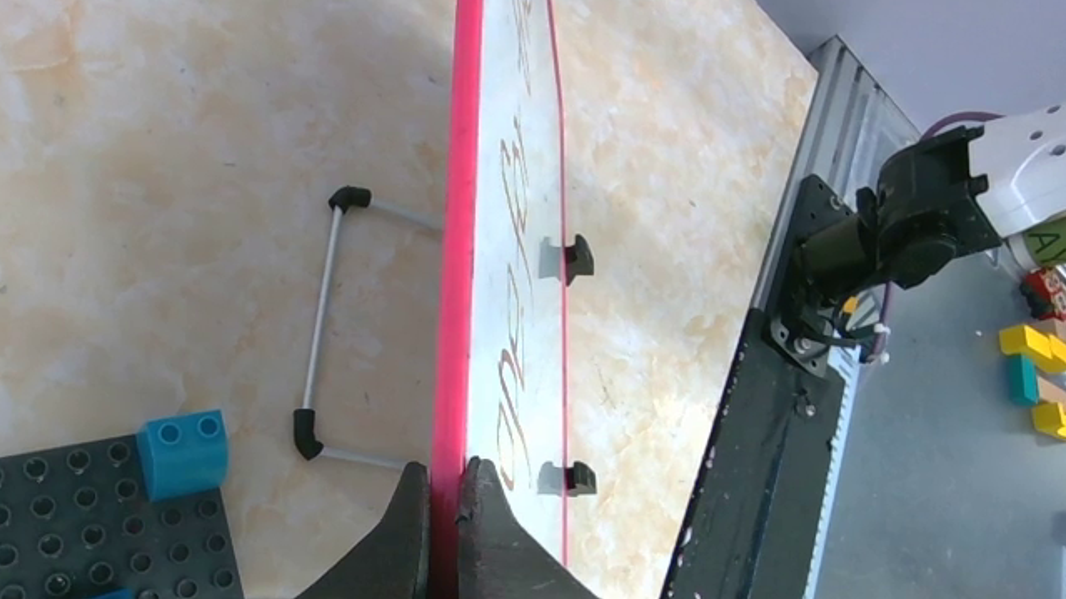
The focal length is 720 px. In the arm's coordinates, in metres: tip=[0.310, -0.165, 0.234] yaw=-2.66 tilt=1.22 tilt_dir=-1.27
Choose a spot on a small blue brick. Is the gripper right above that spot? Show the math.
Small blue brick: at (186, 439)
Spot straight below the gripper: (239, 553)
Gap right in the picture ~ -0.034 m
Gap up in the picture ~ 0.043 m
Picture right, in the arm's axes = (cos(yaw), sin(yaw)) = (cos(-2.66), sin(-2.66)) = (-0.886, -0.463)
Picture up, in the arm's axes = (-sin(yaw), cos(yaw)) = (0.463, -0.886)
Move = gap right * picture right + gap up * picture up = -0.034 * (-0.886, -0.463) + 0.043 * (0.463, -0.886) = (0.050, -0.022) m
Target = tip + move = (0.310, -0.165) + (0.050, -0.022) = (0.360, -0.187) m
Distance to move = sqrt(0.050**2 + (-0.022)**2) = 0.055 m
Lined up (within 0.02 m)? 0.055 >= 0.02, so no
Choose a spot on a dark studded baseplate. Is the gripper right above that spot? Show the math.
Dark studded baseplate: at (24, 528)
Spot straight below the gripper: (239, 553)
Gap right in the picture ~ -0.089 m
Gap up in the picture ~ 0.006 m
Picture right, in the arm's axes = (cos(yaw), sin(yaw)) = (cos(-2.66), sin(-2.66)) = (-0.886, -0.463)
Picture up, in the arm's axes = (-sin(yaw), cos(yaw)) = (0.463, -0.886)
Move = gap right * picture right + gap up * picture up = -0.089 * (-0.886, -0.463) + 0.006 * (0.463, -0.886) = (0.082, 0.036) m
Target = tip + move = (0.310, -0.165) + (0.082, 0.036) = (0.392, -0.129) m
Distance to move = sqrt(0.082**2 + 0.036**2) = 0.090 m
Lined up (within 0.02 m)? 0.090 >= 0.02, so no
